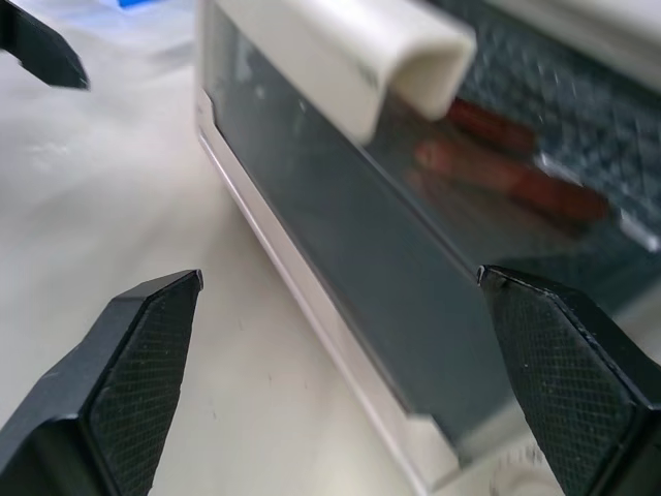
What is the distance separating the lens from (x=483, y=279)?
0.104m

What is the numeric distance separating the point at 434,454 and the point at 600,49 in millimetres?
130

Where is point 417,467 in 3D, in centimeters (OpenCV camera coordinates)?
(3.5, 8.3, 15.2)

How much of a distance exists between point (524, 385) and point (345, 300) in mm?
106

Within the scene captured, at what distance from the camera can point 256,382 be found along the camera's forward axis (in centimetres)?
20.0

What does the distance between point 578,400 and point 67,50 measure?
0.911 feet

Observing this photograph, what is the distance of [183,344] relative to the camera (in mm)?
89

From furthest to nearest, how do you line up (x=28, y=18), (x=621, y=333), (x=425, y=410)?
(x=28, y=18) > (x=425, y=410) > (x=621, y=333)

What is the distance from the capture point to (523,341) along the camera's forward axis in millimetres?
83

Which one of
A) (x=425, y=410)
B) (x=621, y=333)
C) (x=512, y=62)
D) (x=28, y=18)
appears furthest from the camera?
(x=28, y=18)

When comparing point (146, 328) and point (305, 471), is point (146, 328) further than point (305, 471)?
No

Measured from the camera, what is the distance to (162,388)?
76 mm

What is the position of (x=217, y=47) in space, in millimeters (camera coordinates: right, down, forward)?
(-60, -112, 227)

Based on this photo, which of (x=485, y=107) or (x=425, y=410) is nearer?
(x=485, y=107)

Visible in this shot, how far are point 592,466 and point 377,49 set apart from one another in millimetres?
82

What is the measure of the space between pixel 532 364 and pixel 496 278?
0.023m

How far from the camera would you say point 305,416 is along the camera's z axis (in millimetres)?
194

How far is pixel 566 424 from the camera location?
0.068m

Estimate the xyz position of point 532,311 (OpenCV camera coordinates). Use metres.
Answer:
(0.040, 0.012, 0.079)

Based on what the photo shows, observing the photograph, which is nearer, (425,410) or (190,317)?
(190,317)

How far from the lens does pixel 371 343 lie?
17.3 cm

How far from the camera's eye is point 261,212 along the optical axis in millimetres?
226

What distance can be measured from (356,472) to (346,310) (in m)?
0.073
